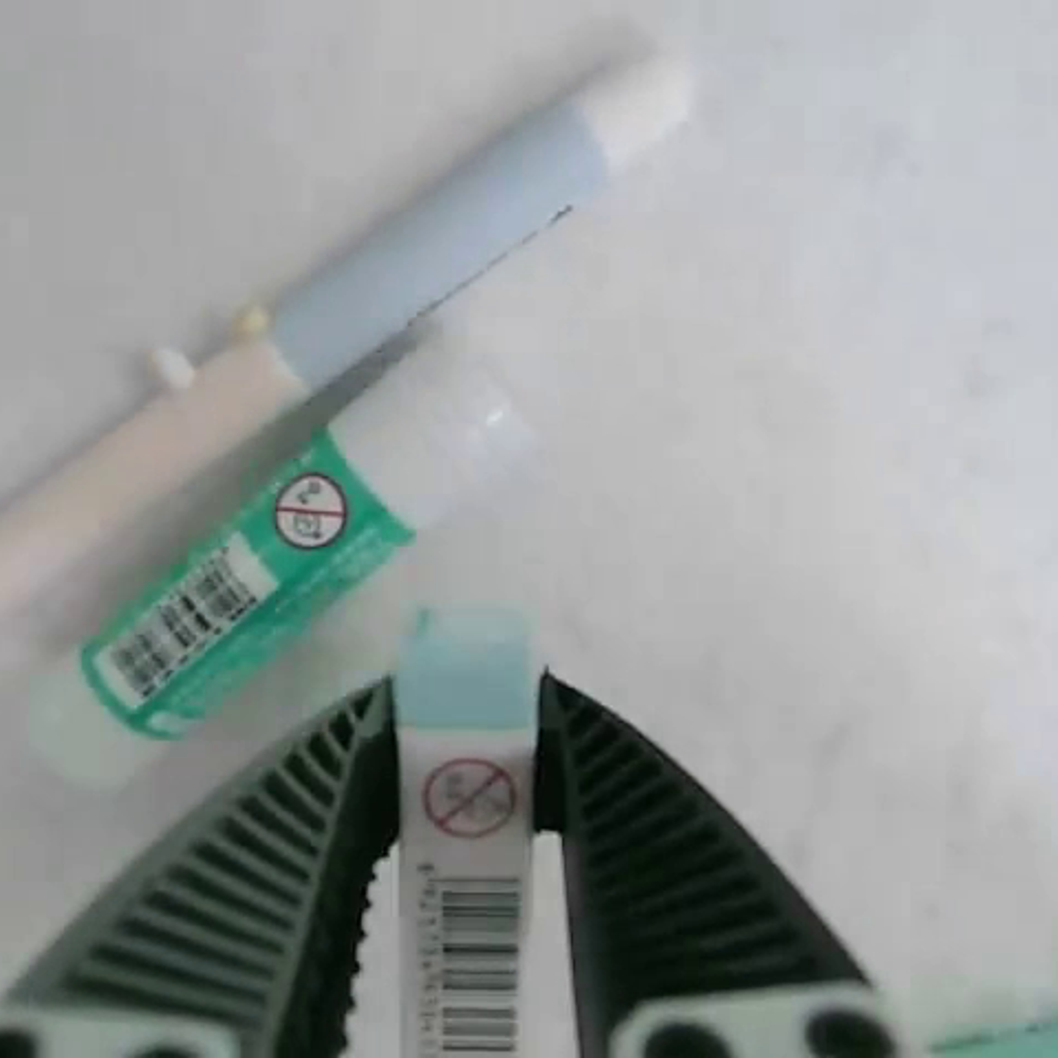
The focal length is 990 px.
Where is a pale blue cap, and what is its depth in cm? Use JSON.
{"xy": [466, 679], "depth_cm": 11.7}
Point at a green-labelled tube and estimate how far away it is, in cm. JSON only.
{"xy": [256, 578], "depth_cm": 13.9}
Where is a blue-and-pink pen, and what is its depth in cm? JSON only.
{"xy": [411, 252], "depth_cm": 13.9}
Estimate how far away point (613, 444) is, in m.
0.154
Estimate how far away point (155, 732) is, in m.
0.145
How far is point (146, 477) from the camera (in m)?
0.143
